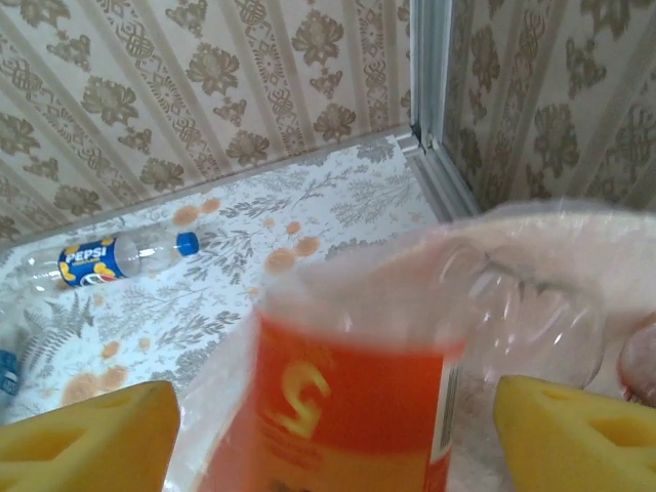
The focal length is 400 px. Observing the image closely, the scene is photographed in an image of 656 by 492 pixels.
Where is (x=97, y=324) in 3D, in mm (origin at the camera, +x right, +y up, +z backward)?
(-304, -103, -518)

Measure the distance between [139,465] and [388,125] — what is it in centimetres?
63.8

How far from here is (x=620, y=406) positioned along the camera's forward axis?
0.239 ft

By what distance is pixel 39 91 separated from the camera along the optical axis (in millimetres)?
486

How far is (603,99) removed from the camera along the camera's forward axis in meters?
0.288

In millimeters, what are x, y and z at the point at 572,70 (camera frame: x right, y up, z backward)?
(189, 137, -310)

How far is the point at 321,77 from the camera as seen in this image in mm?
559

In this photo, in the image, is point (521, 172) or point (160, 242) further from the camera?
point (160, 242)

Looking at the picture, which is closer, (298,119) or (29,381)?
(29,381)

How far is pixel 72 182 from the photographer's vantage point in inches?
23.54

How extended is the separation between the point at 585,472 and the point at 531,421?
0.016 meters

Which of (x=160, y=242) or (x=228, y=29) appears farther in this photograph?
(x=160, y=242)

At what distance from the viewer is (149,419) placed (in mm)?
81

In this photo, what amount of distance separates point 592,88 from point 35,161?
2.183 ft

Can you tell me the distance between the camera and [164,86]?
0.517m

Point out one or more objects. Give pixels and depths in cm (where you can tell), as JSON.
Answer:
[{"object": "pink liner", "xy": [554, 219], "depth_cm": 14.8}, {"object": "orange-labelled bottle", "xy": [349, 405]}]

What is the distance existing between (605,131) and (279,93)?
16.07 inches

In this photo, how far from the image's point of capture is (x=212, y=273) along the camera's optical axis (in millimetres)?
534
